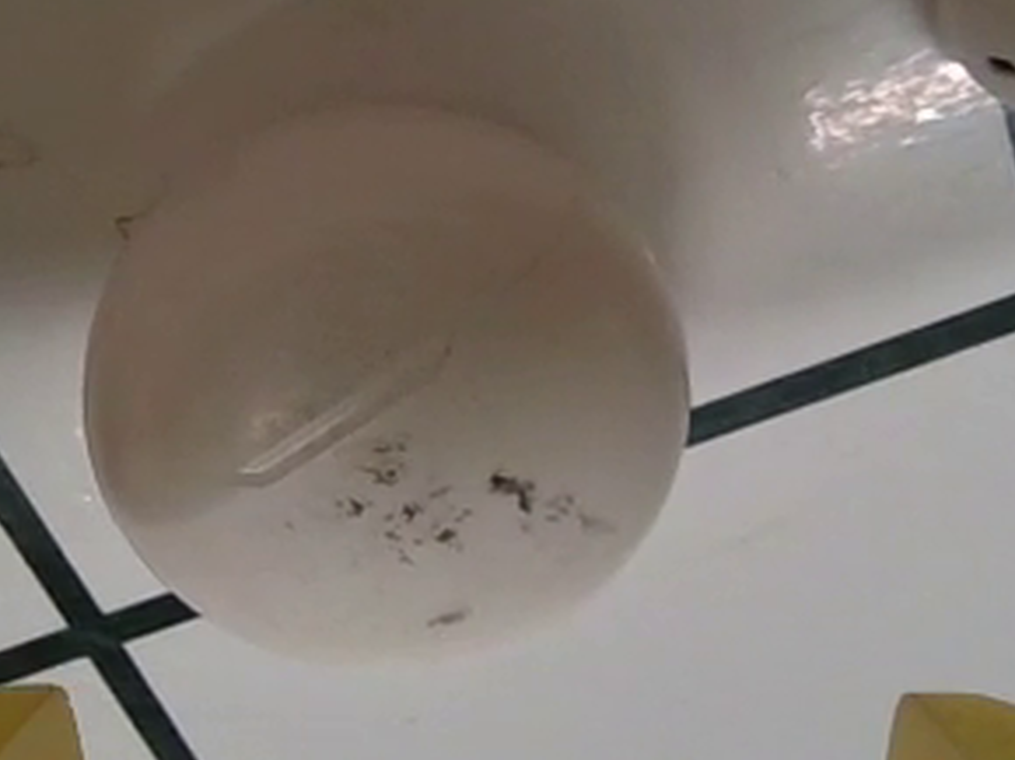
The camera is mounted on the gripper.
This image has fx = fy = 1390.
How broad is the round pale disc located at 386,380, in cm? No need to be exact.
Roughly 5 centimetres.

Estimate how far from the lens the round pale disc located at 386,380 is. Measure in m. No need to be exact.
It's about 0.11 metres away.

